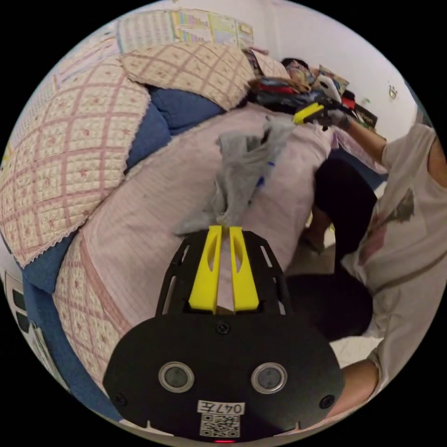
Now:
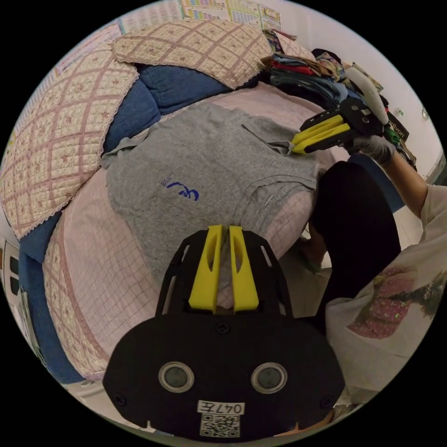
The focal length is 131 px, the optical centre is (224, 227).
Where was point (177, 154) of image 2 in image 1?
[211, 167]
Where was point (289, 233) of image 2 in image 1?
[305, 211]
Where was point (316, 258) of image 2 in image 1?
[319, 239]
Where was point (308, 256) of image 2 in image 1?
[312, 239]
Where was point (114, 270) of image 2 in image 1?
hidden
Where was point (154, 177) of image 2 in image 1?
[199, 185]
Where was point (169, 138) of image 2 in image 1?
[194, 155]
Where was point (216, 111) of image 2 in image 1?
[222, 130]
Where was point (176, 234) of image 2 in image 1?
[240, 221]
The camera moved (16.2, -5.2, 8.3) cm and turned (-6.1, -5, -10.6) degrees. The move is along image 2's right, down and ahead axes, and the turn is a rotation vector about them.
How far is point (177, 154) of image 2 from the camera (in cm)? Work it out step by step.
Match in image 1: (211, 167)
Lens distortion: too large to triangulate
Depth by eye ≈ 31.3 cm
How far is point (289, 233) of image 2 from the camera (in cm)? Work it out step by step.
Match in image 1: (305, 211)
Lens distortion: too large to triangulate
Depth by eye ≈ 26.9 cm
